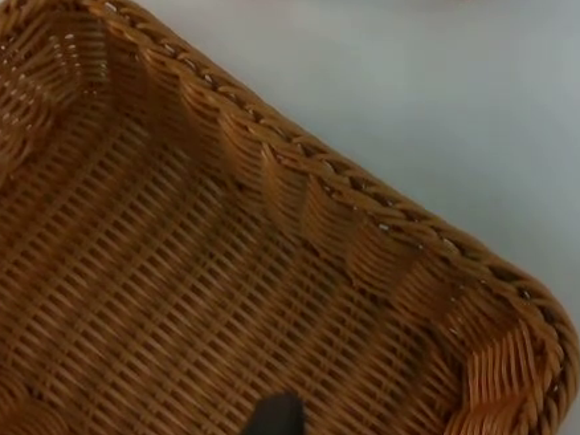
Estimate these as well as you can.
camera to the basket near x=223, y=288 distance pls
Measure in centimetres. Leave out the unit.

37.6

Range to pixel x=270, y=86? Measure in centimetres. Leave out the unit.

41.6

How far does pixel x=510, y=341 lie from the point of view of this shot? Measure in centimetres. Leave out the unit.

32.3

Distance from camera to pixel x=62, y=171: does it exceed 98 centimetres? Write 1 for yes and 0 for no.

0

